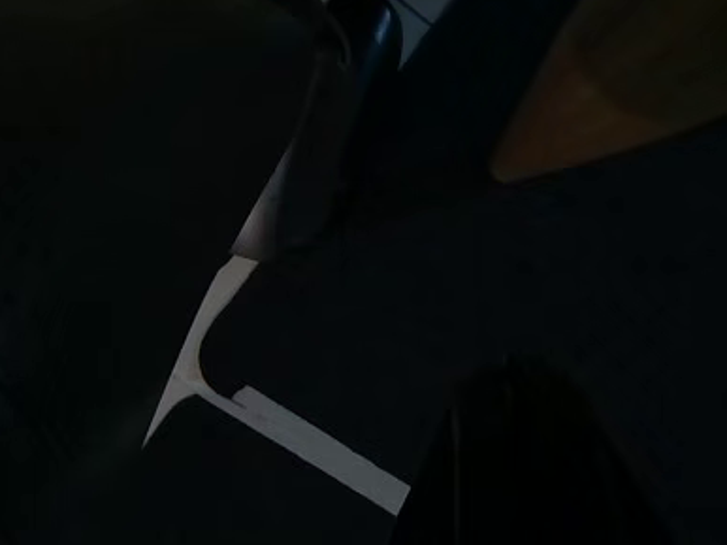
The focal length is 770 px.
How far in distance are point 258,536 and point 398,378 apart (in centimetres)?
16.9

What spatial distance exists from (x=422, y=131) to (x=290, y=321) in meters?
0.179

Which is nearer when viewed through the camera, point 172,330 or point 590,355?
point 172,330

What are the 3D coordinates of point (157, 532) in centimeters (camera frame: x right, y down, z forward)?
(-16.1, 20.5, 63.2)

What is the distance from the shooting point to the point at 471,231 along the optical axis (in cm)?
56.5

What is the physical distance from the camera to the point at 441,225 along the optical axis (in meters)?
0.565

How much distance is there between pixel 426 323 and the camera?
0.582 m

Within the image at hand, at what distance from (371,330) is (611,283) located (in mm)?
189

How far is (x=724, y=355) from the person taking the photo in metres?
0.582

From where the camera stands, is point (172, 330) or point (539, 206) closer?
point (172, 330)

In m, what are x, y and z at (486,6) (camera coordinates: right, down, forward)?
(0.088, -0.190, 0.536)

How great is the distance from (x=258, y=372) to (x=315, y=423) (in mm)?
59

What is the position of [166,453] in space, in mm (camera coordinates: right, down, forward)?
(-150, 139, 615)

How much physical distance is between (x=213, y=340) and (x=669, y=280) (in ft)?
1.165

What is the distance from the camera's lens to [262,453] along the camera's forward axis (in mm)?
608

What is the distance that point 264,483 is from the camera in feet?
2.013

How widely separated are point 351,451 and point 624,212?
280 mm

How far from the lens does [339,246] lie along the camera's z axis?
0.581m

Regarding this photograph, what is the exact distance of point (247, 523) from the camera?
623 mm

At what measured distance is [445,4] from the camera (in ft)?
1.769
